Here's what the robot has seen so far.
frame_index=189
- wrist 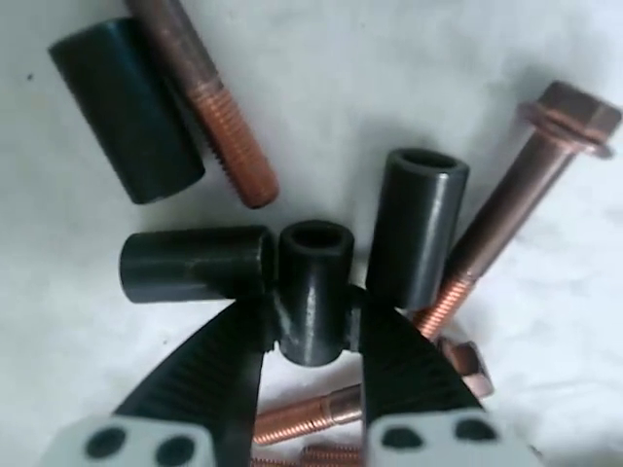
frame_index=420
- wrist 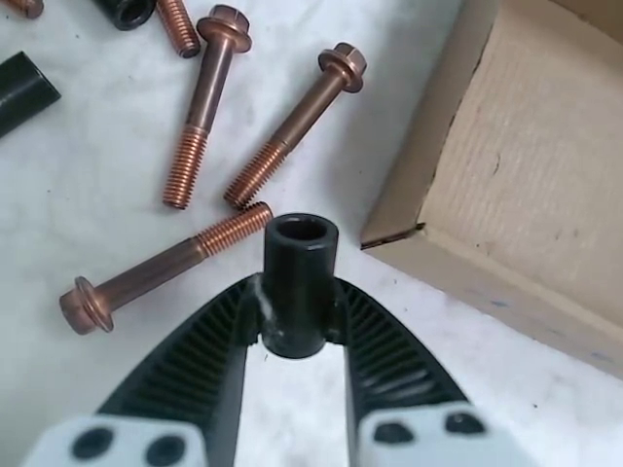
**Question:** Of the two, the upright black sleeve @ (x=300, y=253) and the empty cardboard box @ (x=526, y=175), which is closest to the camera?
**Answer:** The upright black sleeve.

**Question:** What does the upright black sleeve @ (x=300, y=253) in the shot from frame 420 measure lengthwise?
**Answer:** About 44 millimetres.

